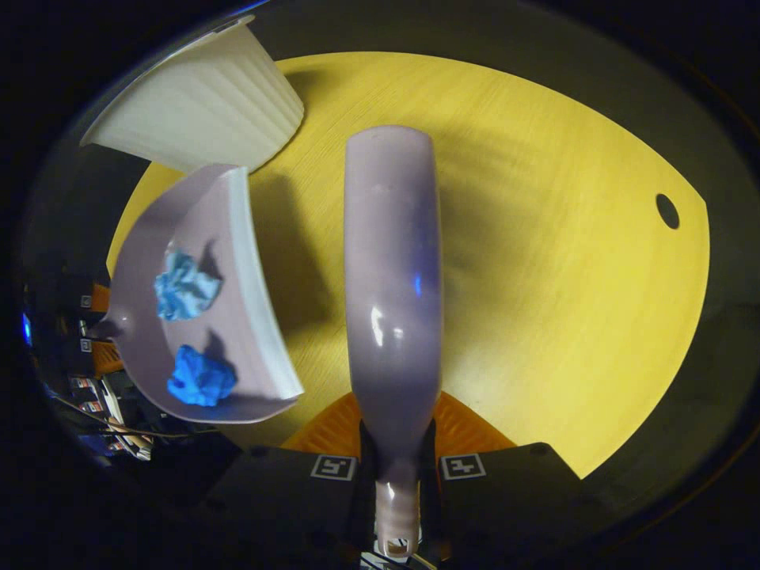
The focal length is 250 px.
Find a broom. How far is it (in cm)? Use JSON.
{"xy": [393, 285], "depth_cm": 8.7}
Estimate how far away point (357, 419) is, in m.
0.10
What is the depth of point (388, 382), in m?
0.09
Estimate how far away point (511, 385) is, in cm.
19.3
